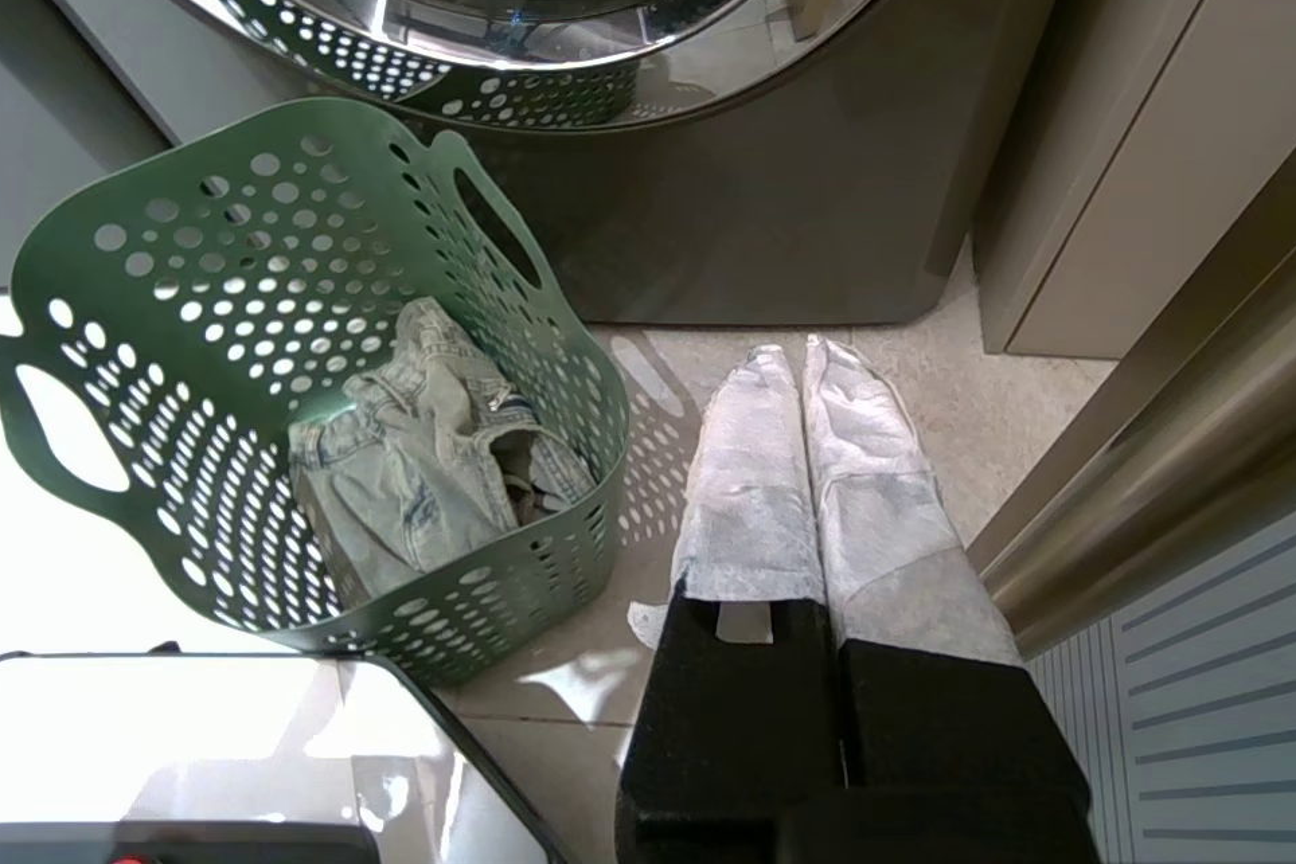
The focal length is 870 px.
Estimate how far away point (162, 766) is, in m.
0.484
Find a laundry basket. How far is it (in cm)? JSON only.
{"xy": [217, 278], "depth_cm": 69.6}
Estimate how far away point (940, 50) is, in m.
0.560
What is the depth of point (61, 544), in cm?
80.1
